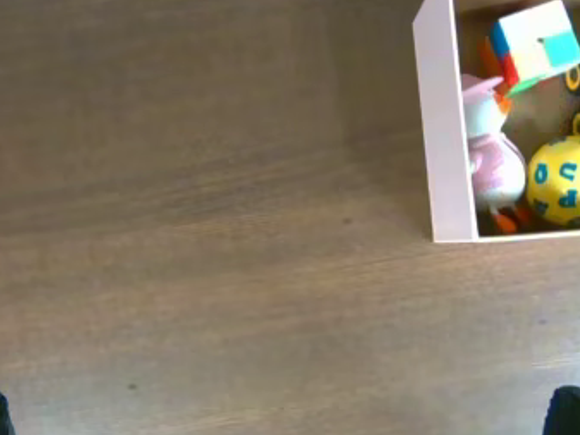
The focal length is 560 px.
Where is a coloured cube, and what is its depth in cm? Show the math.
Pixel: (530, 47)
Endpoints: (514, 12), (541, 79)
Apparent span = √((541 − 514)² + (79 − 12)²) = 72 px
Actual span ≈ 5.4 cm
Depth = focal length × actual span / apparent span = 560 × 5.4 / 72 = 42.0 cm
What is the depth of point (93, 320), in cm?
45.9
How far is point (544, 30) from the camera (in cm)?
41.1
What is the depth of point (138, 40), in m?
0.471
